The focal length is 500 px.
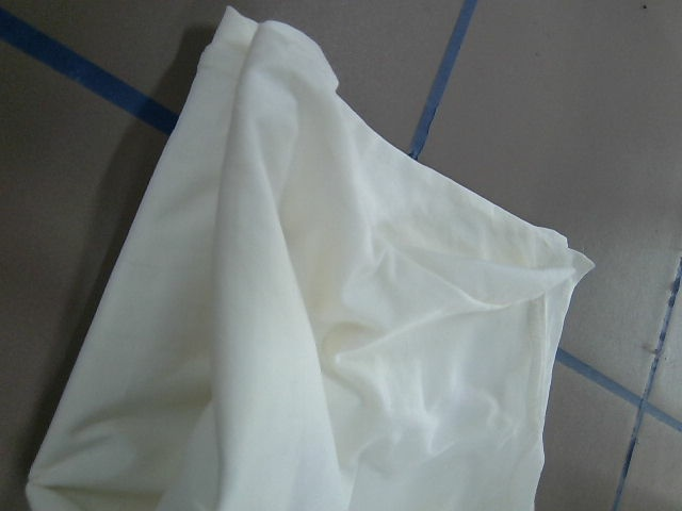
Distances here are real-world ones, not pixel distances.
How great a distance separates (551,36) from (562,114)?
0.187ft

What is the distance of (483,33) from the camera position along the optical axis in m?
0.320

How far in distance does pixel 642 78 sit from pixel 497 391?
327 mm

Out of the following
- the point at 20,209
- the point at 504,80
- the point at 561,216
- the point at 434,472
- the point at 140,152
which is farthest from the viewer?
the point at 561,216

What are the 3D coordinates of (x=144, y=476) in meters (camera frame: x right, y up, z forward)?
(-0.082, -0.091, 0.206)

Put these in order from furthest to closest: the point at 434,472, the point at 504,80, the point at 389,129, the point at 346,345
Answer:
1. the point at 504,80
2. the point at 434,472
3. the point at 389,129
4. the point at 346,345

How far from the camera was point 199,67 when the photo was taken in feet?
0.691

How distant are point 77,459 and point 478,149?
0.913 ft

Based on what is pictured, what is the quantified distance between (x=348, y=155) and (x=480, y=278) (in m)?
0.124

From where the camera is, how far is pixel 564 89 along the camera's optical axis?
1.243 ft

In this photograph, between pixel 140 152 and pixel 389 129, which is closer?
pixel 140 152

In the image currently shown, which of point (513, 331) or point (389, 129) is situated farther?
point (513, 331)

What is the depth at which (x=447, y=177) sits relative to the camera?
1.014ft

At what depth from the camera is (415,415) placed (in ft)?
0.929

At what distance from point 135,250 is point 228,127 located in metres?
0.066

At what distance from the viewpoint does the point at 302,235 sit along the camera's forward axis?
0.239 m

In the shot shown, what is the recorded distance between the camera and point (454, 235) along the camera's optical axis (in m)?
0.300

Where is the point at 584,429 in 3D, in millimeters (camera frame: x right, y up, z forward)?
(214, -151, 435)

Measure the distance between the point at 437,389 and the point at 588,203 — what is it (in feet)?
0.733

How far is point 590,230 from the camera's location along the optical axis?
41.7 cm

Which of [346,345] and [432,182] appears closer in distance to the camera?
[346,345]

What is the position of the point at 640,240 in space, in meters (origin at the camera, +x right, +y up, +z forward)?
(0.286, 0.018, 0.473)

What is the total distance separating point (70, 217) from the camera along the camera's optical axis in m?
0.189
